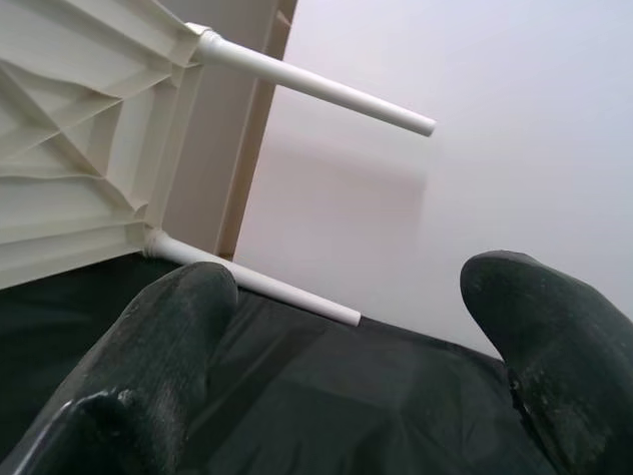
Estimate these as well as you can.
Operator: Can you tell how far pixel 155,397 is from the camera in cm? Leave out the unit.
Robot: 6.1
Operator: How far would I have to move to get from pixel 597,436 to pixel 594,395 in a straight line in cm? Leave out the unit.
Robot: 0.6
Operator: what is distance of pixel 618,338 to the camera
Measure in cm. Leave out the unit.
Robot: 6.4
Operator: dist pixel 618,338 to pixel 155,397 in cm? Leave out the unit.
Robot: 7.2
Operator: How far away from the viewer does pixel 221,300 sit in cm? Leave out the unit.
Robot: 9.1
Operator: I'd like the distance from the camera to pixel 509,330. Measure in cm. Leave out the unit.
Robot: 8.4
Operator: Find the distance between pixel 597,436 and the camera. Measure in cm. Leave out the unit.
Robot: 6.2
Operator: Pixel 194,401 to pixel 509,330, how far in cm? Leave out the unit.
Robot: 6.3
